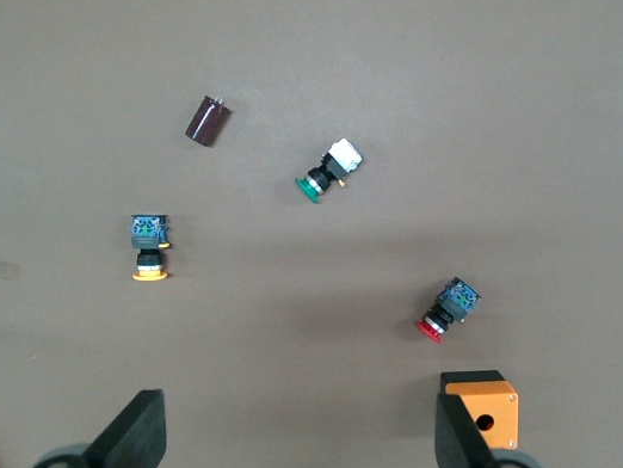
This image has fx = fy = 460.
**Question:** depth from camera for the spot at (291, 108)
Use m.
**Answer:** 0.546

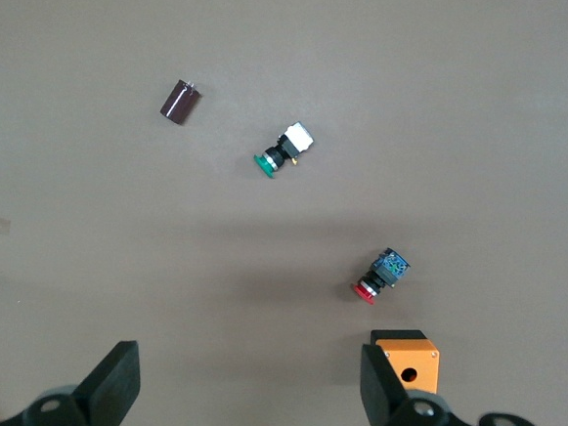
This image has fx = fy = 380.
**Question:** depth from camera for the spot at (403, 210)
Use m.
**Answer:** 0.538

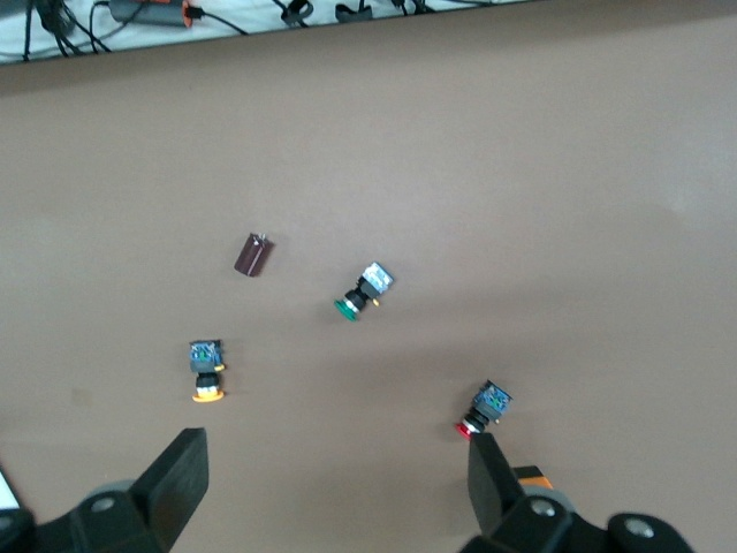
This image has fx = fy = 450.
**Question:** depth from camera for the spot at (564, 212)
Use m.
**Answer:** 0.576

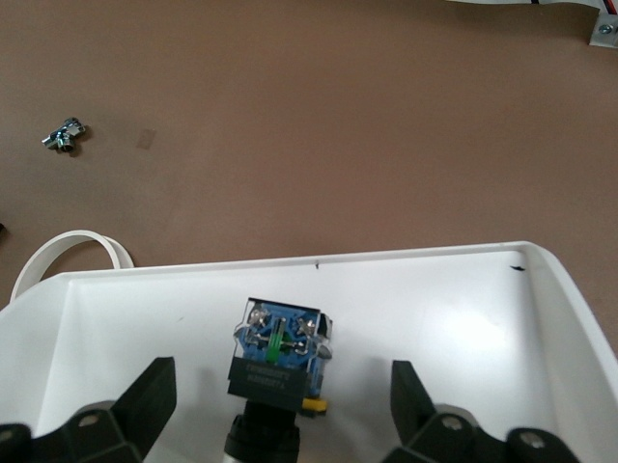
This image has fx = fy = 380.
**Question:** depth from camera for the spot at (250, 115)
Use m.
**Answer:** 0.479

